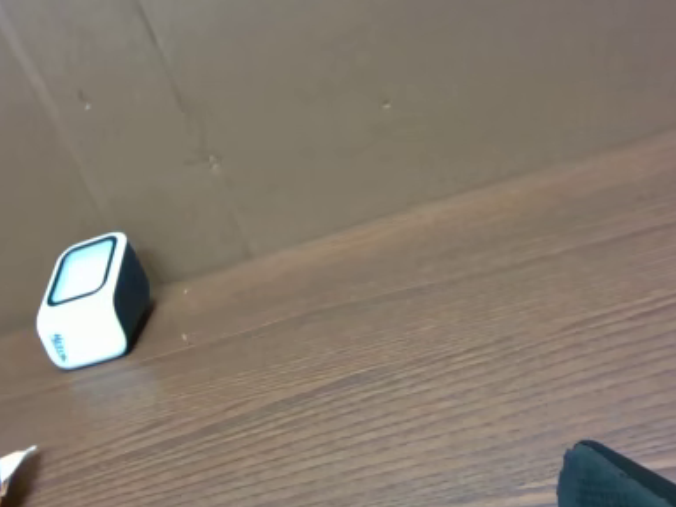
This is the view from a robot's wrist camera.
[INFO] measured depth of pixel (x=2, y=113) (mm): 590
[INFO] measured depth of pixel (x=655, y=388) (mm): 321
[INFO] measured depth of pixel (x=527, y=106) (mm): 578
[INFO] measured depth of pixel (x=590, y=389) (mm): 335
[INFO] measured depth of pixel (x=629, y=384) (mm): 329
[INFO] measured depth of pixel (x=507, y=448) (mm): 316
